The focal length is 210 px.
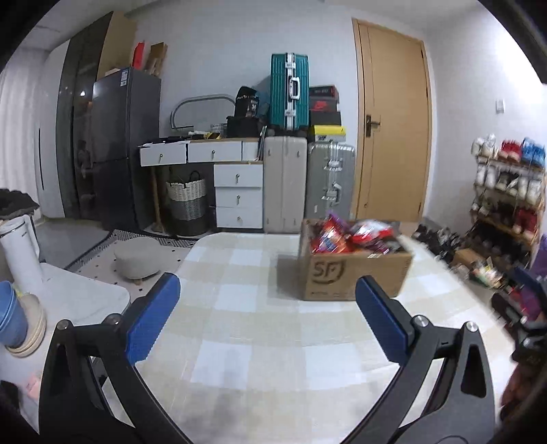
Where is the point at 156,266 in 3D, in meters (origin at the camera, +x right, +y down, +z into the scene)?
(-0.828, 0.367, 1.362)

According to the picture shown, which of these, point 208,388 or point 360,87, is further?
point 360,87

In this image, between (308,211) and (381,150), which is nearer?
(308,211)

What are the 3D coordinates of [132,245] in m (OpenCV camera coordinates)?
(-1.087, 0.234, 1.408)

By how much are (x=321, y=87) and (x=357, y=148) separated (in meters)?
0.977

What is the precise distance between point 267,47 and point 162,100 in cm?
148.2

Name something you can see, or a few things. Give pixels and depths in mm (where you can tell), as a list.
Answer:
- brown cardboard box (356, 272): 437 mm
- white side table (68, 297)
- checked table (260, 342): 357 mm
- dark fridge (116, 147): 1792 mm
- wooden door (393, 130): 2322 mm
- shoe rack (506, 191)

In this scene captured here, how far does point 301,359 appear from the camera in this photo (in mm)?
313

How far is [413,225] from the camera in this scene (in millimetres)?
2487

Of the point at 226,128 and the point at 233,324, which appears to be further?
the point at 226,128

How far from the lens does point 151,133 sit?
6.774ft

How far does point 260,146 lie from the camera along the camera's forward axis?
181.5 centimetres

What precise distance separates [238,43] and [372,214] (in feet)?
9.457

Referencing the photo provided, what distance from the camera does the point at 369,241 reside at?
0.485 m

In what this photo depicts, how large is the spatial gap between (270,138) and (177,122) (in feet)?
4.397

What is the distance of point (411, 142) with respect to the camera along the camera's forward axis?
2.355 meters

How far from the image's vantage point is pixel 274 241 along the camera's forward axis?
0.751 metres

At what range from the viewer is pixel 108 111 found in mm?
1652
